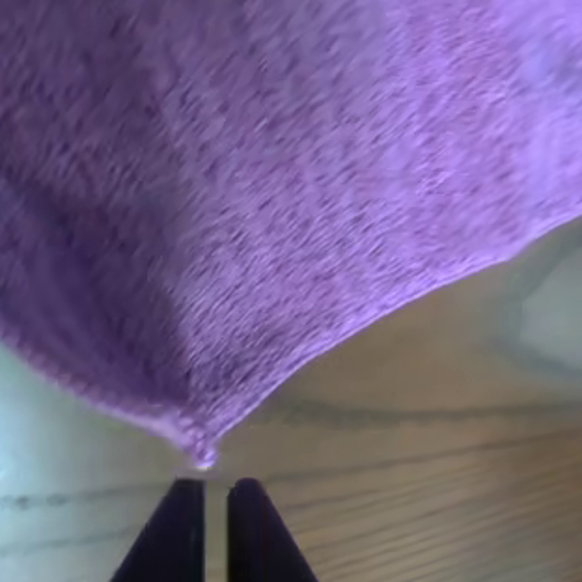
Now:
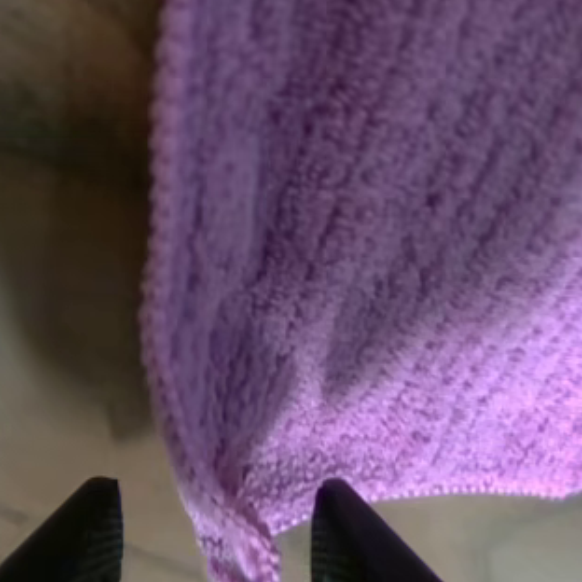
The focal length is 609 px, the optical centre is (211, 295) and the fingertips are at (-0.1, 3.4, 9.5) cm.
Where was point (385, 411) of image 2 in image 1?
[275, 273]
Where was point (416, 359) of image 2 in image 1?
[260, 222]
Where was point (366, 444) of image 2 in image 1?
[284, 307]
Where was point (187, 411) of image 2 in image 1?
[89, 361]
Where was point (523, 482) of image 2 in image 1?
[465, 262]
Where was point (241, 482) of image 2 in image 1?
[189, 388]
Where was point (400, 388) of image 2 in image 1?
[270, 251]
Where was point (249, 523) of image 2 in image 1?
[200, 427]
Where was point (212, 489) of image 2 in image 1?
[165, 408]
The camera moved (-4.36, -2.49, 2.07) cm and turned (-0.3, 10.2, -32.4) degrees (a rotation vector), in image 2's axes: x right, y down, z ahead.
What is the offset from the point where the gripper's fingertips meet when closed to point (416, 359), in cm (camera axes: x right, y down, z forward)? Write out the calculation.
Match in image 1: (260, 222)
Lens distortion: small
Corrected for the turn = (260, 222) rotated by (0.3, -10.2, 32.4) degrees = (189, 227)
Disparity in x = 189 − 416 = -227 px
Pixels from centre = 189 − 211 = -22 px
Depth = (focal length × move right − pixels from centre × move ahead) / disparity = (609 × (-4.36) − (-22) × 2.07) / (-227) = (-2655.24 − (-45.54)) / (-227) = -2609.7 / (-227) = 11.5 cm
Right of the camera = (x − centre x) × depth / focal length = (416 − 211) × 11.5 / 609 = 3.9 cm
Down from the camera = (y − centre y) × depth / focal length = (359 − 295) × 11.5 / 609 = 1.2 cm
From the fingertips = (right, down, depth) − fingertips = (3.9, 1.2, 11.5) − (-0.1, 3.4, 9.5) = (4.0, -2.2, 2.0) cm
Would the fingertips close on that exact spot? no
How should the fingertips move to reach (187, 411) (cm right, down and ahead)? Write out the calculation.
Match in image 1: (89, 361)
Lens distortion: small
Corrected for the turn = (89, 361) rotated by (0.3, -10.2, 32.4) degrees = (-40, 251)
Disparity in x = -40 − 187 = -227 px
Pixels from centre = -40 − 211 = -251 px
Depth = (focal length × move right − pixels from centre × move ahead) / disparity = (609 × (-4.36) − (-251) × 2.07) / (-227) = (-2655.24 − (-519.57)) / (-227) = -2135.67 / (-227) = 9.4 cm
Right of the camera = (x − centre x) × depth / focal length = (187 − 211) × 9.4 / 609 = -0.4 cm
Down from the camera = (y − centre y) × depth / focal length = (411 − 295) × 9.4 / 609 = 1.8 cm
From the fingertips = (right, down, depth) − fingertips = (-0.4, 1.8, 9.4) − (-0.1, 3.4, 9.5) = (-0.3, -1.6, -0.1) cm
Would the fingertips close on that exact spot? maybe
